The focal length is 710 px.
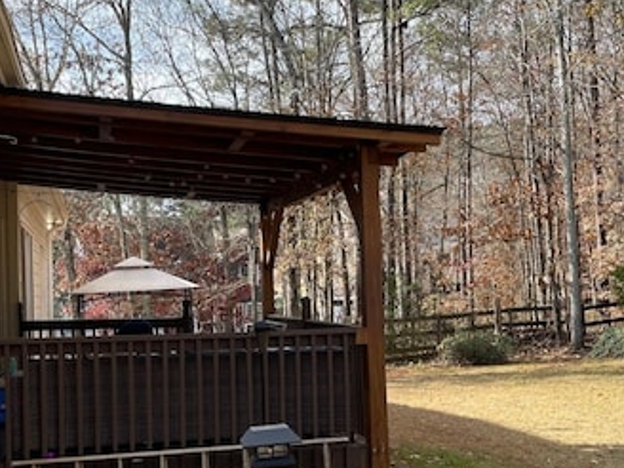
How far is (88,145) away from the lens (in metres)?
6.49

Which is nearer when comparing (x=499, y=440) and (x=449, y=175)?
(x=499, y=440)

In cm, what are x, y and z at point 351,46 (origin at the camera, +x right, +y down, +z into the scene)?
(83, -419, 1655)

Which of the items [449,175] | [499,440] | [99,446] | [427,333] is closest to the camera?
[99,446]

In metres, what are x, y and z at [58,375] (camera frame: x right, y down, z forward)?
(-1.83, 1.02, 4.94)

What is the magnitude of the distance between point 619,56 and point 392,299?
24.9 feet

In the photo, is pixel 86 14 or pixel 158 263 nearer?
pixel 86 14

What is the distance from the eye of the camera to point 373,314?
222 inches

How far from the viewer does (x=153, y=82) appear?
2031 centimetres

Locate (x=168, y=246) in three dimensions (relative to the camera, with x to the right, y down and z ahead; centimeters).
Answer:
(-506, 45, 2464)

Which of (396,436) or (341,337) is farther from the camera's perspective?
(396,436)

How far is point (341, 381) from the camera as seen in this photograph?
560cm

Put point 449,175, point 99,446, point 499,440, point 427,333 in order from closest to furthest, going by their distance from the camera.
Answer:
point 99,446 → point 499,440 → point 427,333 → point 449,175

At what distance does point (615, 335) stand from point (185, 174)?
1130cm

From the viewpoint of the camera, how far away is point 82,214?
23183 millimetres

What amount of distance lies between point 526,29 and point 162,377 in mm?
16225

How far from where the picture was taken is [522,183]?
20.5 m

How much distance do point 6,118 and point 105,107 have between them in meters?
1.02

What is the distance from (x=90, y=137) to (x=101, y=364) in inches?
75.4

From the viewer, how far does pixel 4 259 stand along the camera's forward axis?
793cm

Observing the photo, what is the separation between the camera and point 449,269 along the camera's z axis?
20.3 metres

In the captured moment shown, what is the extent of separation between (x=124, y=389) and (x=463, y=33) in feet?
55.8

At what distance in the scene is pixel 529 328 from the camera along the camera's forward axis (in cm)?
1820
